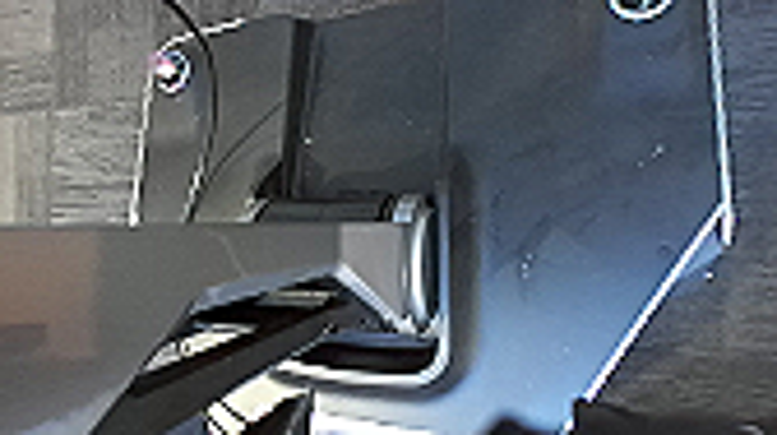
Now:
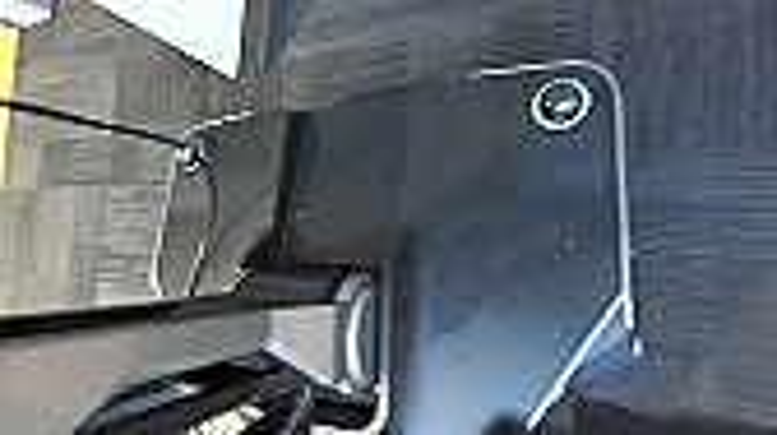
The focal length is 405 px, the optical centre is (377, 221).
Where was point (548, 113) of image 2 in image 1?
[626, 1]
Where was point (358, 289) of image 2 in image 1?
[417, 208]
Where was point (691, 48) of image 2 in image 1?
out of view
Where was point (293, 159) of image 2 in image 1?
[301, 75]
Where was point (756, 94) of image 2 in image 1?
out of view
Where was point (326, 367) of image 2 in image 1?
[392, 299]
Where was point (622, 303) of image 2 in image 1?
[723, 212]
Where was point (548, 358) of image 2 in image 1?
[636, 281]
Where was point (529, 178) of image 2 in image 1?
[605, 78]
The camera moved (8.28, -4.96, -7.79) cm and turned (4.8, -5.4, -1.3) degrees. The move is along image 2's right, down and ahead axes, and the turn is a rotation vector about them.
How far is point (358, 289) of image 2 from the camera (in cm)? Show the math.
Match in image 1: (417, 208)
Lens distortion: small
With the camera's turn undone = (417, 208) rotated by (-4.8, 5.4, 1.3) degrees = (456, 243)
Parallax in x = 456 - 358 = 98 px
Pixels from centre = 456 - 377 = 79 px
Depth = (focal length * move right - pixels from centre * move ahead) / parallax = (405 * 8.28 - 79 * (-7.79)) / 98 = (3353.4 - (-615.41)) / 98 = 3968.81 / 98 = 40.5 cm
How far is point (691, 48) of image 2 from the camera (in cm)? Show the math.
Match in image 1: out of view, so can't triangulate
Depth ≈ 62.1 cm
